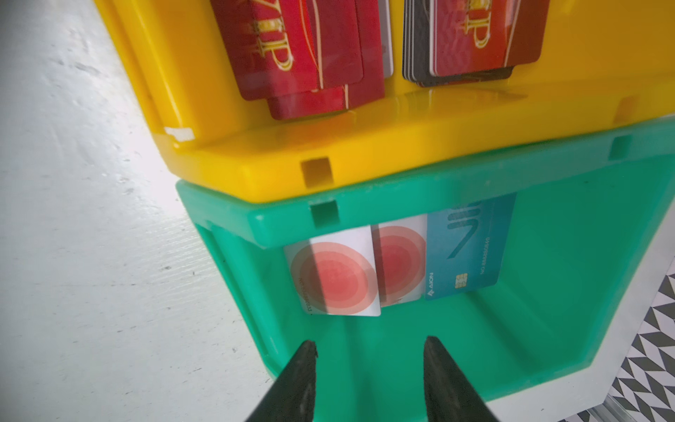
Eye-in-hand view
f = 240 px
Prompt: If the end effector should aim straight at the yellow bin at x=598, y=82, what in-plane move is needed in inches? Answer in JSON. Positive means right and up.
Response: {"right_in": 3.3, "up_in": 3.6}

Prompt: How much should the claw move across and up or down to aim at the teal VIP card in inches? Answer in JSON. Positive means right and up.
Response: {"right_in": 2.8, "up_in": 0.7}

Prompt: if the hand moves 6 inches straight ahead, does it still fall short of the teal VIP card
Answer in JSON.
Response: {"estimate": false}

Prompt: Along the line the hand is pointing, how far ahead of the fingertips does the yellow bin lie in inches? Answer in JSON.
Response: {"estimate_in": 1.2}

